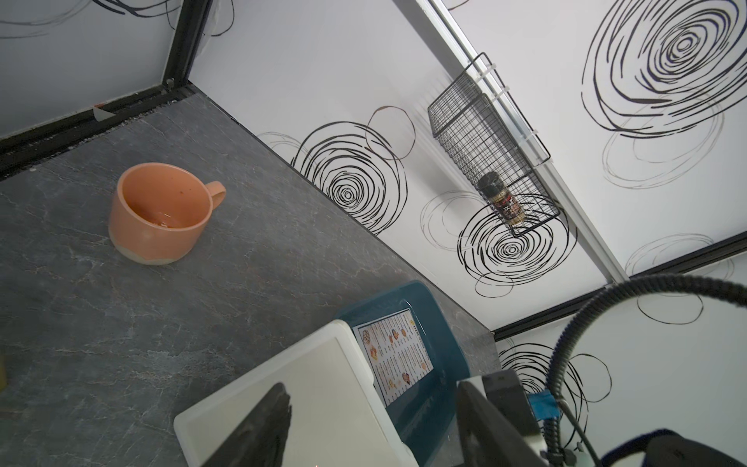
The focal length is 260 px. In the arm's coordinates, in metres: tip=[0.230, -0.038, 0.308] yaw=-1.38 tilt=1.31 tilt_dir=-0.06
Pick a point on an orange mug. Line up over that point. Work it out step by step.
Orange mug: at (164, 205)
Spot straight below the gripper: (158, 451)
Error right in the picture ~ -0.113 m (measured in the arm's xy plane; from this camera angle, the point appears right of the landing spot)
Error up in the picture ~ 0.240 m
Picture right, in the arm's axes = (cos(yaw), sin(yaw)) = (cos(-1.38), sin(-1.38)) = (0.190, -0.982)
Picture up, in the arm's axes = (-sin(yaw), cos(yaw)) = (0.982, 0.190)
Move = error right * picture right + error up * picture up = -0.113 * (0.190, -0.982) + 0.240 * (0.982, 0.190) = (0.214, 0.157) m
New position = tip + move = (0.230, -0.038) + (0.214, 0.157) = (0.444, 0.119) m
Distance to move = sqrt(0.214**2 + 0.157**2) = 0.265 m
Lined up before moving (within 0.02 m)? 0.265 >= 0.02, so no
